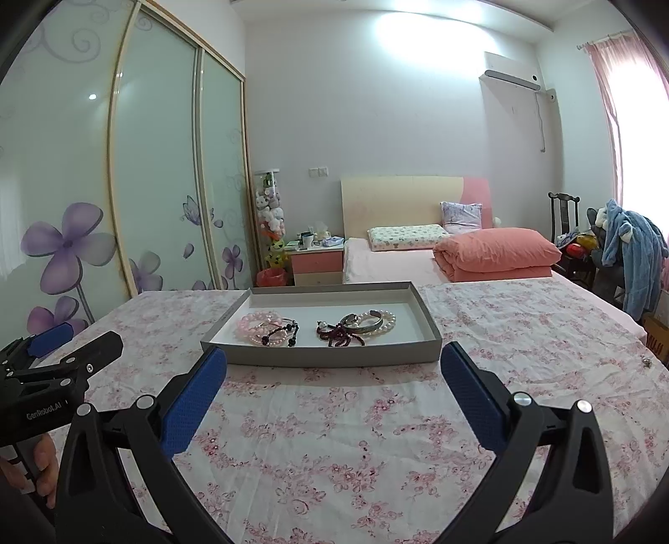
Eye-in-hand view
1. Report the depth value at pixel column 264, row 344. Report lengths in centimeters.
36.0 centimeters
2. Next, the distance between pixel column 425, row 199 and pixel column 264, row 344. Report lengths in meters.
2.216 meters
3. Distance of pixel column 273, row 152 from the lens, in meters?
2.233 meters
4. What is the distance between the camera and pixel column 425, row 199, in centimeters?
221.0 centimeters
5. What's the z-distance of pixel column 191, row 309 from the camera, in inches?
20.0 inches
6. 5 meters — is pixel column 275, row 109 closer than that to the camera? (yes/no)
Yes
